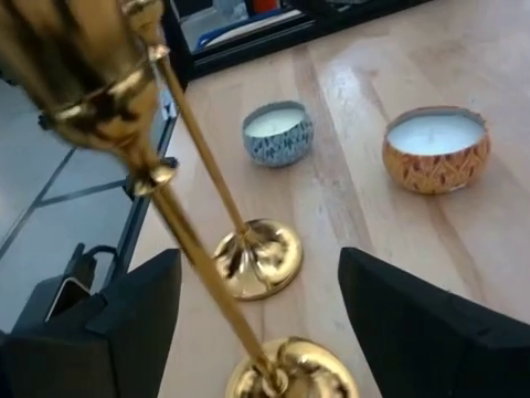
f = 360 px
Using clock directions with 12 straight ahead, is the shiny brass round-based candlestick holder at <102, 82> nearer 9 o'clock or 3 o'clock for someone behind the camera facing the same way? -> 9 o'clock
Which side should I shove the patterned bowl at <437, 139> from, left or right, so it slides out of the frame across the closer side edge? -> left
